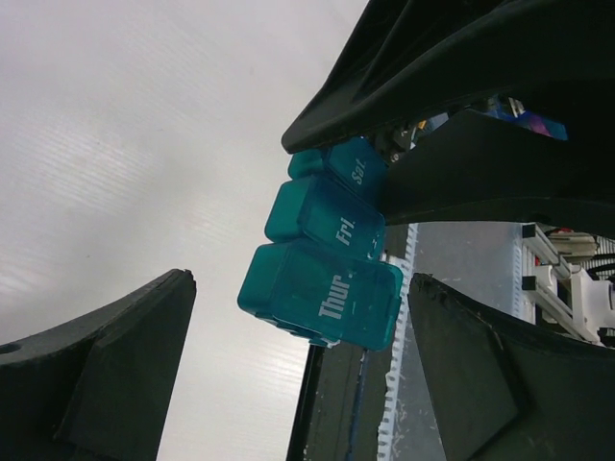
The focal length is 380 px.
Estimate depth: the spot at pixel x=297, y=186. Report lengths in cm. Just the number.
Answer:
13.9
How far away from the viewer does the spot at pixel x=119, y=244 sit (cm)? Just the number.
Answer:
24.7
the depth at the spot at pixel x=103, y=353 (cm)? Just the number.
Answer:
8.3
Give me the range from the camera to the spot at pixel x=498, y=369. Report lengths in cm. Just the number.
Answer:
8.0
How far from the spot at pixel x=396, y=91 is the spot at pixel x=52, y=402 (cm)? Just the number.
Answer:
11.1
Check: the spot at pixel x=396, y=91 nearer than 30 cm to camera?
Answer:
Yes.
